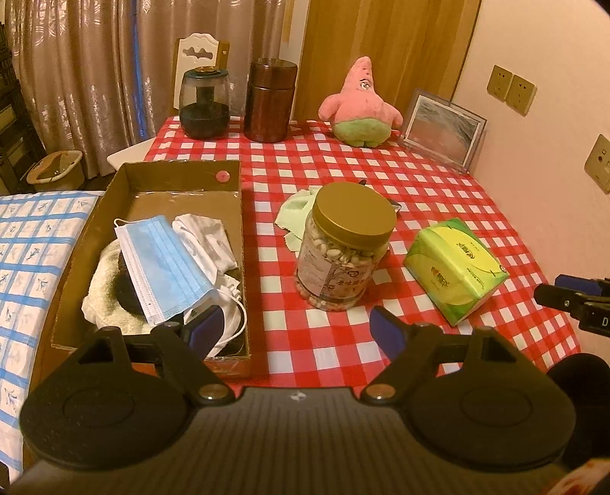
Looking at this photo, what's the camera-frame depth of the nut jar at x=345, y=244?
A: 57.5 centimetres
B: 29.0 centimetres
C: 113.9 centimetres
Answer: B
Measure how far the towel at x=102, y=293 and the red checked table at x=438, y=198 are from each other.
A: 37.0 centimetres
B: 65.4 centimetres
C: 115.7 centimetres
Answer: B
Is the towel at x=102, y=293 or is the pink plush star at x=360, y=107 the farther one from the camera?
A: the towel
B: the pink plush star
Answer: B
